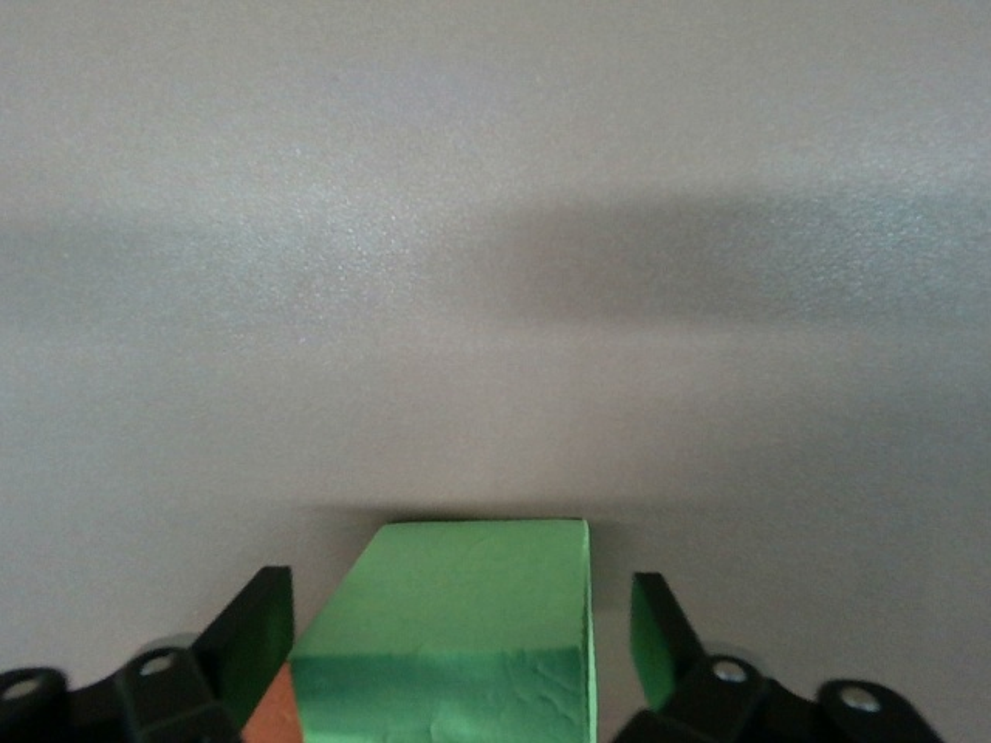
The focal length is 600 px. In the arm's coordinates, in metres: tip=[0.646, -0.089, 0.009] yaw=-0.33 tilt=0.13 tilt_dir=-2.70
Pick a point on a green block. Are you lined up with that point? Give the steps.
Green block: at (449, 627)
Where the gripper would land: (462, 604)
Gap right in the picture ≈ 0.004 m
Gap up in the picture ≈ 0.017 m, after correcting for the viewing angle (in raw pixels, the point is below the landing spot)
Picture right, in the arm's axes = (cos(yaw), sin(yaw)) = (cos(-0.33), sin(-0.33)) = (0.946, -0.324)
Picture up, in the arm's axes = (-sin(yaw), cos(yaw)) = (0.324, 0.946)
Move = gap right × picture right + gap up × picture up = 0.004 × (0.946, -0.324) + 0.017 × (0.324, 0.946) = (0.009, 0.015) m
Target = tip + move = (0.646, -0.089) + (0.009, 0.015) = (0.655, -0.074) m
Distance to move = √(0.009² + 0.015²) = 0.017 m
Lined up (within 0.02 m)? 0.017 < 0.02, so yes
